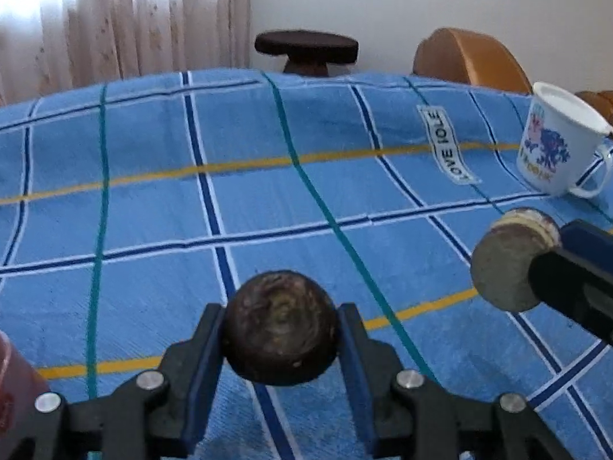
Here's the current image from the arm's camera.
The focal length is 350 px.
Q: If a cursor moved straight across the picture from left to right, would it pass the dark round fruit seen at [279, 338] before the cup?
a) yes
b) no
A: a
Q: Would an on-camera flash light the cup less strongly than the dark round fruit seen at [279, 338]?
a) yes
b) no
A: a
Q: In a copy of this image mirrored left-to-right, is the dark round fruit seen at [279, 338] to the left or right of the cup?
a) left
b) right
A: b
